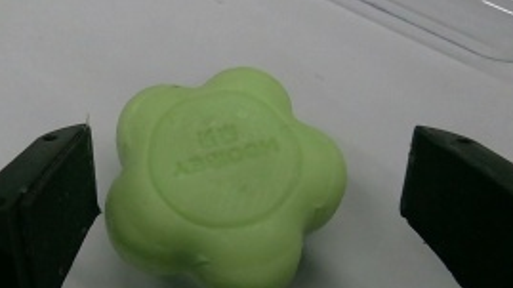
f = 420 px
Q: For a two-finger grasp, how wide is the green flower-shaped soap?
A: about 6.1cm
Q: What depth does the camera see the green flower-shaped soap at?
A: about 10.3cm
